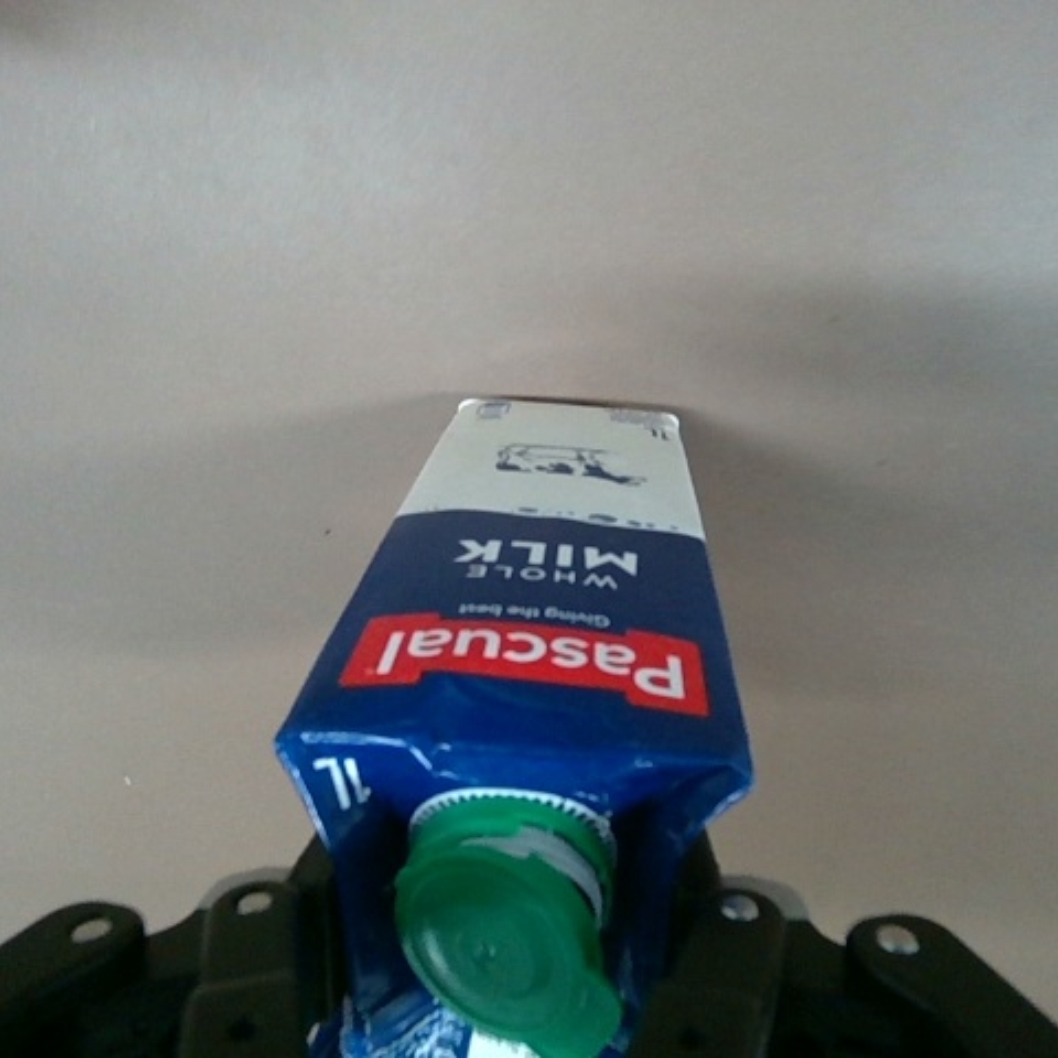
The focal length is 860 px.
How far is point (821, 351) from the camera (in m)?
0.313
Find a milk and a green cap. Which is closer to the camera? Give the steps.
Milk: at (554, 631), depth ≈ 14.8 cm
Green cap: at (510, 935), depth ≈ 11.8 cm
Compare the depths: 11.8 < 14.8
Closer: green cap
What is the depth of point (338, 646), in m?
0.142
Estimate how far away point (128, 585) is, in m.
0.349
